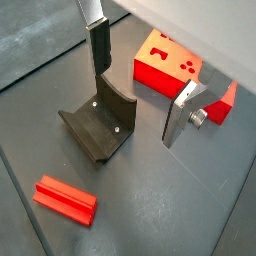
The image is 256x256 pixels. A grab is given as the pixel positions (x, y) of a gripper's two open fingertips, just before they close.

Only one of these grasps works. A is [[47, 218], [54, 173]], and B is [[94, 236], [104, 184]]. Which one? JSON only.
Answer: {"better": "A", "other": "slips"}

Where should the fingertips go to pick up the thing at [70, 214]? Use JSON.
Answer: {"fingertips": [[58, 224], [74, 182]]}

